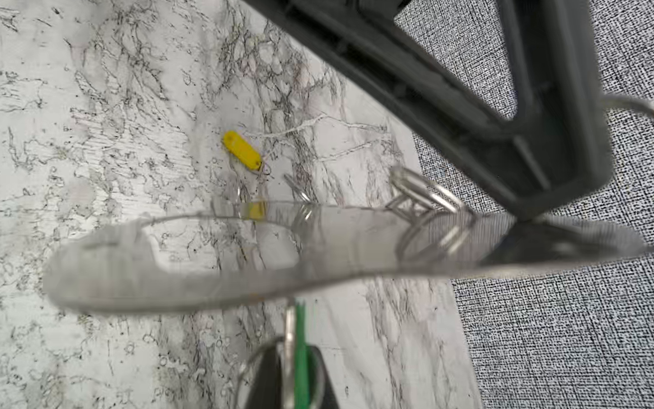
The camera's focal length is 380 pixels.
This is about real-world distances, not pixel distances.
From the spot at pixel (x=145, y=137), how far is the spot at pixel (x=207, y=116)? Roughly 0.07 m.
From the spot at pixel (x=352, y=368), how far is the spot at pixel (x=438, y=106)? Roughly 0.39 m.
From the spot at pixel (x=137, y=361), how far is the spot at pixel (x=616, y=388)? Roughly 0.57 m.
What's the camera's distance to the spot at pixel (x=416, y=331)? Roughly 0.52 m.
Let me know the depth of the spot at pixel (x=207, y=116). Roughly 0.36 m.
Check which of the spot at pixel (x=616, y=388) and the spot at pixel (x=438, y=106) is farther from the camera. The spot at pixel (x=616, y=388).
